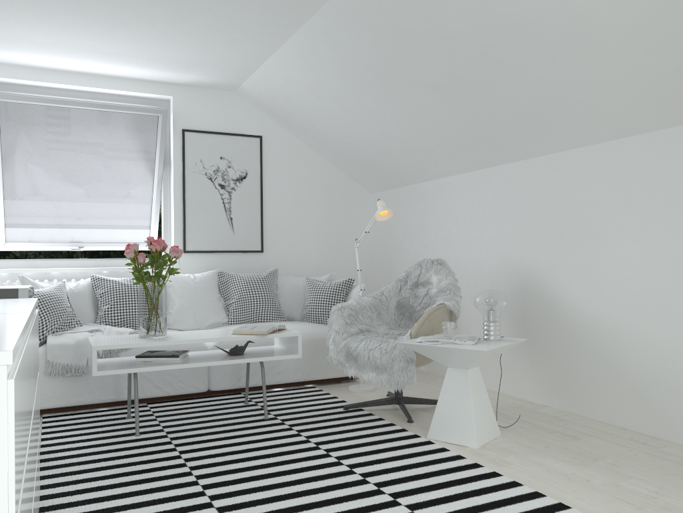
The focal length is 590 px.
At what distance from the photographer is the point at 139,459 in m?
2.87

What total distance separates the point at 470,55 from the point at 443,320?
155 centimetres

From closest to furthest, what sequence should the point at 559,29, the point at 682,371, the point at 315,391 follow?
the point at 559,29, the point at 682,371, the point at 315,391

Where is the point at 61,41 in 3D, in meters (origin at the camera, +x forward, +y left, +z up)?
(4.07, 1.93, 1.48)

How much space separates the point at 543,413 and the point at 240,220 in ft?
9.94

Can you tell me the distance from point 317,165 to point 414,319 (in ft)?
7.37

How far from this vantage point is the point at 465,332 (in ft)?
15.1

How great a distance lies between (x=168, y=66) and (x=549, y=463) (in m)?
3.86

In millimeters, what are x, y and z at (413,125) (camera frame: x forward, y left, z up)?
(4317, -523, 957)

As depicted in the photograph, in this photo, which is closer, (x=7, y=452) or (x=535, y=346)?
(x=7, y=452)

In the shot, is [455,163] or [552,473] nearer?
[552,473]

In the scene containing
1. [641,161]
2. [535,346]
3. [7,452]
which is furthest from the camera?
[535,346]

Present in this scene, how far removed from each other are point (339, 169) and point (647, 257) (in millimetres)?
3201

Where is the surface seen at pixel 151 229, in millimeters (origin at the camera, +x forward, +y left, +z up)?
(5429, 1742, 248)

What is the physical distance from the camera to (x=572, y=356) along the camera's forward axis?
365 cm

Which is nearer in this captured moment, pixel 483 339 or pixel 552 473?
pixel 552 473

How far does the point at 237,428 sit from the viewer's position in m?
3.39

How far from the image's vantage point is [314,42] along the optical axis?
3.97 meters

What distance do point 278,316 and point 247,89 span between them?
1986mm

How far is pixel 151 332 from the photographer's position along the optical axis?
3458mm

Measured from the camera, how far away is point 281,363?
4360 millimetres

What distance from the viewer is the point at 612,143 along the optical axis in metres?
3.38

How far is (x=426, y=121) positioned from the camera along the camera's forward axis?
4.18 m
